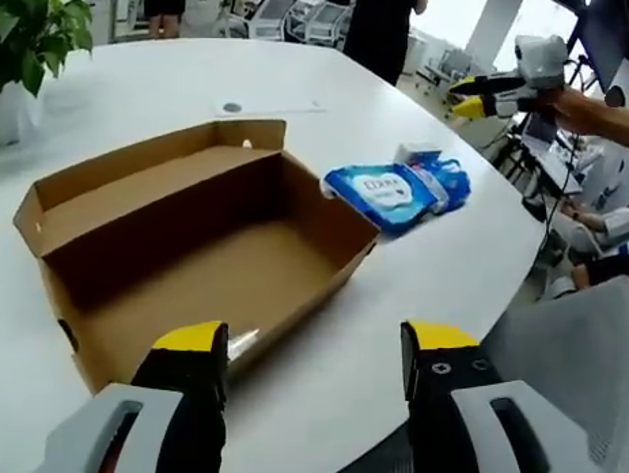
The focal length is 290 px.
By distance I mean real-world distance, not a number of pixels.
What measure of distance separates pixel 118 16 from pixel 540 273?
4798mm

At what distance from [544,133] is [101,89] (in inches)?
54.42

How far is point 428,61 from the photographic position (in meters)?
4.016

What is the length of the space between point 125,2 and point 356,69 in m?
3.044

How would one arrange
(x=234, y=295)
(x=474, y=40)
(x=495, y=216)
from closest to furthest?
(x=234, y=295), (x=495, y=216), (x=474, y=40)

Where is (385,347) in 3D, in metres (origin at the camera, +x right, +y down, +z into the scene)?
(0.079, 0.129, 0.306)

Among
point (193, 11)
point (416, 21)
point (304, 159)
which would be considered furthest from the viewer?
point (416, 21)

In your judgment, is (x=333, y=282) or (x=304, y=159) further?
(x=304, y=159)

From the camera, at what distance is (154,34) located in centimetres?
187.5

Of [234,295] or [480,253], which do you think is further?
[480,253]

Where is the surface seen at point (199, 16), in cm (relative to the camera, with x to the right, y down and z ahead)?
(-122.6, -221.5, 214.8)

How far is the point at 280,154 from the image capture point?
1.080 ft

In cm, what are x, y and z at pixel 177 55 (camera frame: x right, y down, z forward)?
(-41.9, -52.7, 66.2)

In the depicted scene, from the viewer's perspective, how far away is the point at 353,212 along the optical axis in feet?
0.992

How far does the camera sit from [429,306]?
14.16 inches

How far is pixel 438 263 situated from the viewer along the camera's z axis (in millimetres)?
416

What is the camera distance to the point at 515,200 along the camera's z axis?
65.8 centimetres

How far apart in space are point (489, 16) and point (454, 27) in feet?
2.420

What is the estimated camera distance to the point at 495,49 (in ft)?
10.950

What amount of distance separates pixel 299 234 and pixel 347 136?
0.313 meters

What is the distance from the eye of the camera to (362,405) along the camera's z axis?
256mm

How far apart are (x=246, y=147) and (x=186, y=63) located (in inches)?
20.46

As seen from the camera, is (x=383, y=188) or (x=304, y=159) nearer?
(x=383, y=188)
